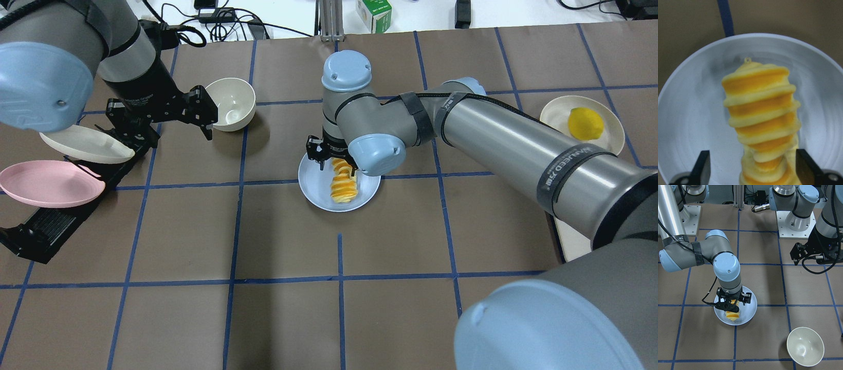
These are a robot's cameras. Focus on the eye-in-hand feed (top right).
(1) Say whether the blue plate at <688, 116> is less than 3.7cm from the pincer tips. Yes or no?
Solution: no
